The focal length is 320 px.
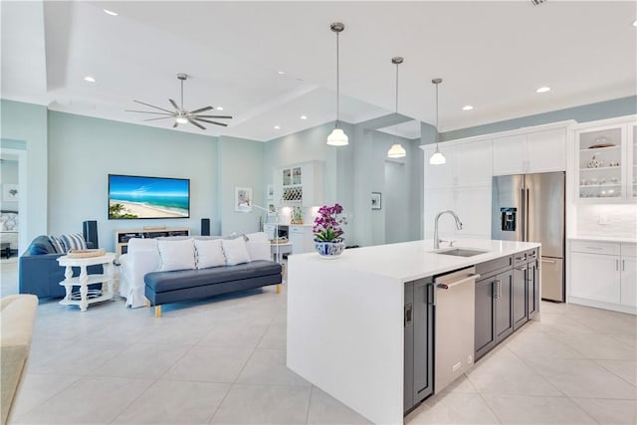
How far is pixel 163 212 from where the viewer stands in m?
7.65

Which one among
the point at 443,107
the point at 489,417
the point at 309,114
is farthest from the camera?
the point at 309,114

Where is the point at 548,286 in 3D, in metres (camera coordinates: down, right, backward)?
(0.99, 3.10, -4.24)

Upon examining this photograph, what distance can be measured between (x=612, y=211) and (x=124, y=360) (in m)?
5.86

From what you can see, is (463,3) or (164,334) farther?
(164,334)

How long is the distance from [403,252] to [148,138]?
6.97 metres

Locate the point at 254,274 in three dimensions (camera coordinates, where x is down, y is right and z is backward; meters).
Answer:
(0.86, -0.89, -4.38)

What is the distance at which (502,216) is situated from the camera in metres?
4.57

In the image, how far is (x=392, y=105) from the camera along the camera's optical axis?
4727 millimetres

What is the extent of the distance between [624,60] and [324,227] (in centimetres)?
373

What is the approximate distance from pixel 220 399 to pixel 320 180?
17.6 ft

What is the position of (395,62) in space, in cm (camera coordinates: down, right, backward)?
(-160, 82, -335)

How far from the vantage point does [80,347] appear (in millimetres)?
2797

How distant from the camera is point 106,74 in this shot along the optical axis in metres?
4.83

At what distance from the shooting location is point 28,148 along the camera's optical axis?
5.69 meters

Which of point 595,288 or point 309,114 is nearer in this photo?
point 595,288

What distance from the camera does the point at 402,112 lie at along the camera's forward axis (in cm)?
510

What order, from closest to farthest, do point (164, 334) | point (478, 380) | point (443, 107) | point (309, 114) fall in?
point (478, 380)
point (164, 334)
point (443, 107)
point (309, 114)

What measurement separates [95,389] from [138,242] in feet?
7.55

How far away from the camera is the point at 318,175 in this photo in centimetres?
697

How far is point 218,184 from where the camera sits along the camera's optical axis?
835cm

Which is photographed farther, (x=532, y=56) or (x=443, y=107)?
(x=443, y=107)

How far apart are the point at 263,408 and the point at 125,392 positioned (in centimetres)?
96
